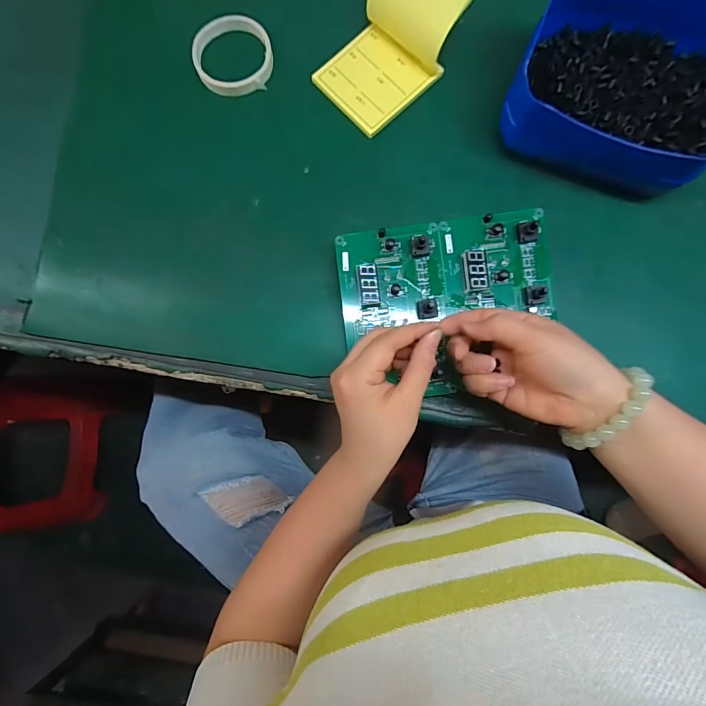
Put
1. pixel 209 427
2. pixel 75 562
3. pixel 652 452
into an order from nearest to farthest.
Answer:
pixel 652 452 → pixel 209 427 → pixel 75 562

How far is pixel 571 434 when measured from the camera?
314 millimetres

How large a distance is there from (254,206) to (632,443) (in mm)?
408

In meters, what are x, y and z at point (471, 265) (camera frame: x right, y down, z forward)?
(0.110, -0.081, 0.385)

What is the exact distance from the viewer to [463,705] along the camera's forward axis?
0.566ft

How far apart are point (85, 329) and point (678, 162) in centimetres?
58.5

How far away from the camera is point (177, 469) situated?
1.417 ft

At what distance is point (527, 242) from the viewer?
1.295 ft

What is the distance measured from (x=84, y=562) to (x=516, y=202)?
1.464 m

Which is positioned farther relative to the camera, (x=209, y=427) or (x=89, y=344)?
(x=209, y=427)

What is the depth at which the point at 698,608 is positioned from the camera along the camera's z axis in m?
0.188

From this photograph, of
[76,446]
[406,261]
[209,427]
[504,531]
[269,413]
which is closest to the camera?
[504,531]

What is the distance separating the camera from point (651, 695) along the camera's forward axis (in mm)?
160

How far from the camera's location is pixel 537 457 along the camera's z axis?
21.92 inches

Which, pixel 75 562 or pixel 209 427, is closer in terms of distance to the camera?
pixel 209 427

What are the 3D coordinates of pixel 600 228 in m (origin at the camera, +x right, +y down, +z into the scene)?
(0.250, -0.125, 0.426)

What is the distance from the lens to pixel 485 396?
344 millimetres

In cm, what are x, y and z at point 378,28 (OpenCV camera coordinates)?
(2.6, -35.5, 46.0)

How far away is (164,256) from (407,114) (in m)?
0.306

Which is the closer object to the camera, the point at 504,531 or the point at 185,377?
the point at 504,531

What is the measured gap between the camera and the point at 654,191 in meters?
0.417

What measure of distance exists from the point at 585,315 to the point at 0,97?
710 mm

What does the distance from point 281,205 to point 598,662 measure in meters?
0.440
